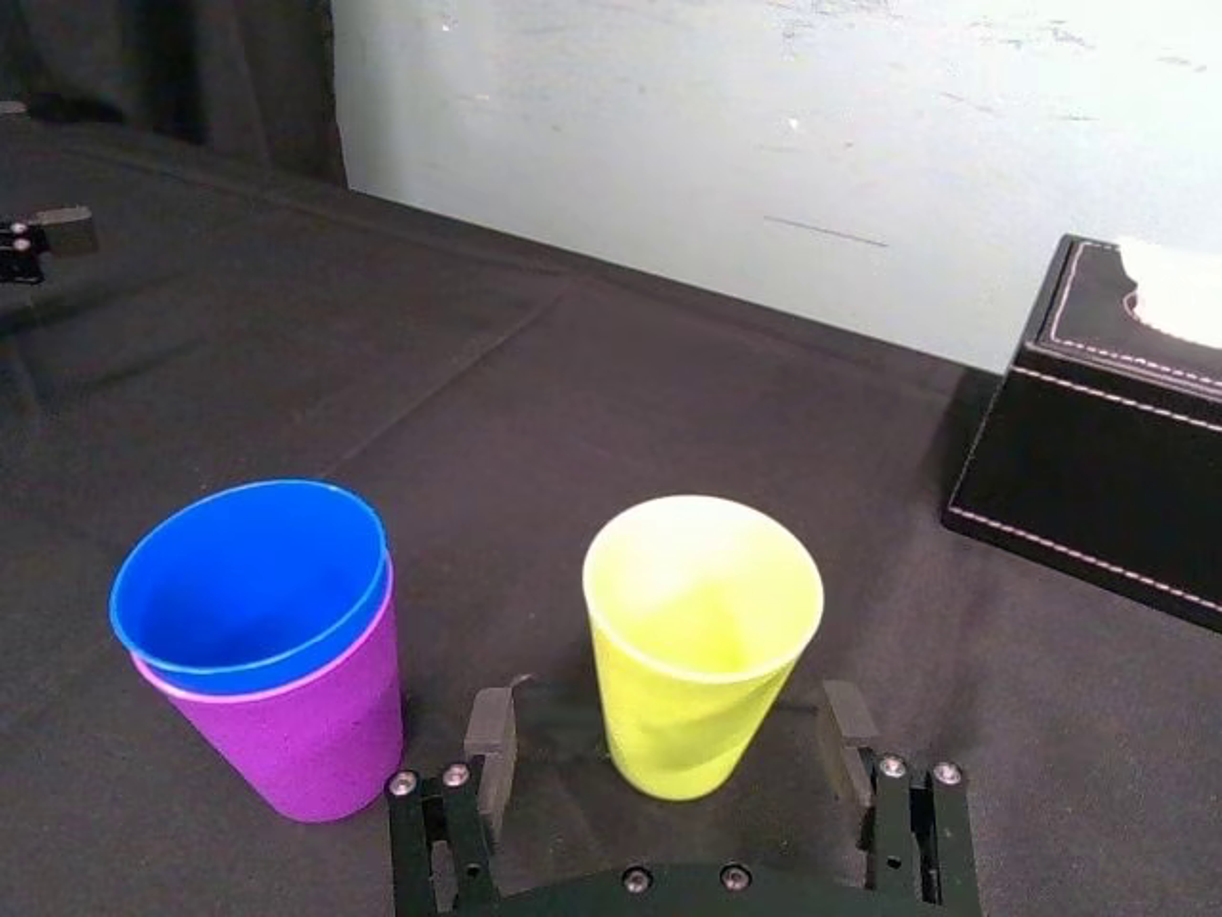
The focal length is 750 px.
Q: How wide is the yellow-green cup at [701, 587], so I know how far to open the claw, in millimeters? Just the number.
A: 58
Q: Give me a length estimate for the yellow-green cup at [701, 587]. Measure in millimeters. Just the number.
A: 85
Q: What's the z-distance of the blue plastic cup at [260, 581] from the camera, in millimeters? Just the number.
A: 220
